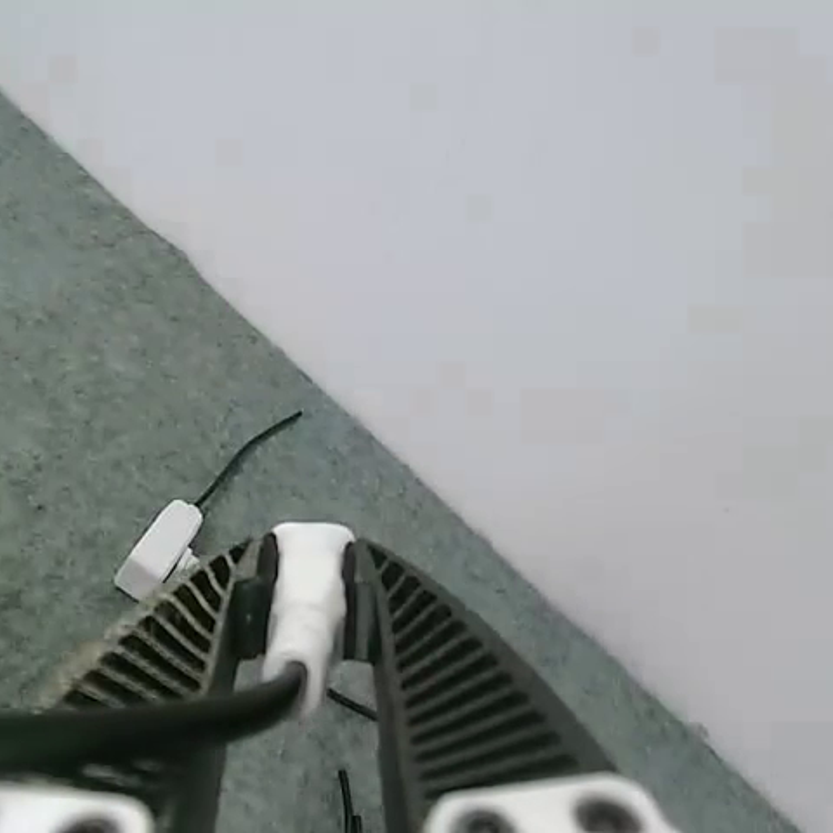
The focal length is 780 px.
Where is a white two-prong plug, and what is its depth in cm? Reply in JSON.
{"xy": [308, 599], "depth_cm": 11.7}
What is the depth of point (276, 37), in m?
0.473
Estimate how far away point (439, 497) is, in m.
0.555
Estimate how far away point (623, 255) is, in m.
0.430
